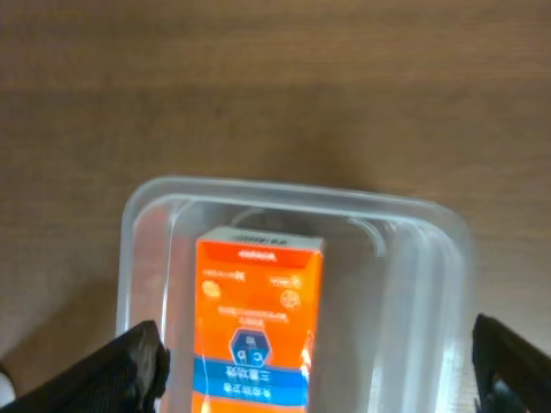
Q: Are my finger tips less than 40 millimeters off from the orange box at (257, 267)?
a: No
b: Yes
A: a: No
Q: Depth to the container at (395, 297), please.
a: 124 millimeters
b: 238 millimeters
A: b: 238 millimeters
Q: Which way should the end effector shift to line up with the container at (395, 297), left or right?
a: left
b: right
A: b: right
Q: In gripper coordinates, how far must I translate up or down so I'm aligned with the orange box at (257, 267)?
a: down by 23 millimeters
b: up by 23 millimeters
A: a: down by 23 millimeters
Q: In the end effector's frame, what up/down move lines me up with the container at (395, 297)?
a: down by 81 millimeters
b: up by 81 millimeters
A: a: down by 81 millimeters
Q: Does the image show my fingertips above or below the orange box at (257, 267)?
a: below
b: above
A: a: below
